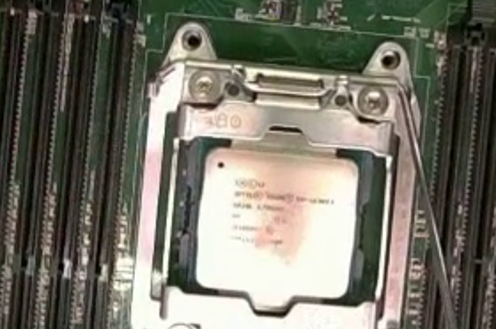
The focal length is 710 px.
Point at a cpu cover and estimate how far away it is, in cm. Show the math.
Position in the image: (284, 105)
Opposite edges: (140, 203), (412, 228)
Span in the image = sqrt((412 - 140)^2 + (228 - 203)^2) = 273 px
Real span ≈ 7.6 cm
Depth = focal length * real span / span in the image = 710 * 7.6 / 273 = 19.8 cm
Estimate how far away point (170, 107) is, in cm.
19.4
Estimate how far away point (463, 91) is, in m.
0.195
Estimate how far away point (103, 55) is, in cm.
19.4
